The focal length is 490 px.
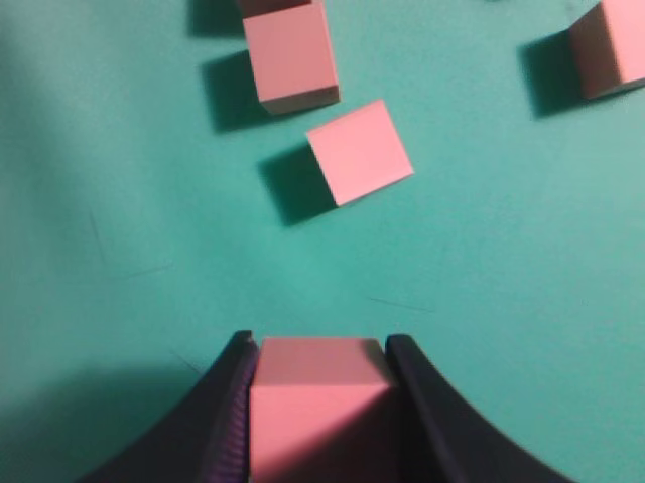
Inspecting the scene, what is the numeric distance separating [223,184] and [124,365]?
0.090 metres

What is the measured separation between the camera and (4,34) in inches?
8.58

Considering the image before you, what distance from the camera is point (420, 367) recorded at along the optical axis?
98 millimetres

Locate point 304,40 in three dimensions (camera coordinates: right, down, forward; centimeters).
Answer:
(-0.7, -6.6, 18.0)

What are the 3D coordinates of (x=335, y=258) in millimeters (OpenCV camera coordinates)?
(4, 15, 210)

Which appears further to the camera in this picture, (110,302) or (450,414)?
(110,302)

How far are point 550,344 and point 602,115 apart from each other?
9.6 centimetres

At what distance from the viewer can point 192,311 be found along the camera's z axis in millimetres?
214

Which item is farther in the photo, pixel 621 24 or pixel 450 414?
pixel 621 24

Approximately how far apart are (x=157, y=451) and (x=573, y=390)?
191mm

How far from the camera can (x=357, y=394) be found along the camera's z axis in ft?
0.308

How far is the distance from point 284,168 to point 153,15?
3.38 inches

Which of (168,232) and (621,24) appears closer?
(621,24)

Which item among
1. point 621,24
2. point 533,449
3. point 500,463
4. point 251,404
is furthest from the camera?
point 533,449

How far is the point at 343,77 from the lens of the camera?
20.9 cm

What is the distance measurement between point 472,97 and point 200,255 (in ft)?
0.434

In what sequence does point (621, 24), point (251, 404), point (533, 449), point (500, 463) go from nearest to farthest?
point (500, 463) < point (251, 404) < point (621, 24) < point (533, 449)

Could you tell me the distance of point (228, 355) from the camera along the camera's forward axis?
10.2 centimetres

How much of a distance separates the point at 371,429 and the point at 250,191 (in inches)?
5.28

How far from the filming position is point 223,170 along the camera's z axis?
8.31 inches

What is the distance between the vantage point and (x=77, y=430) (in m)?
0.219

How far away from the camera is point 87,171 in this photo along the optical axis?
21.4 centimetres

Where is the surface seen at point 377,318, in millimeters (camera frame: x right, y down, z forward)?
(22, 41, 210)
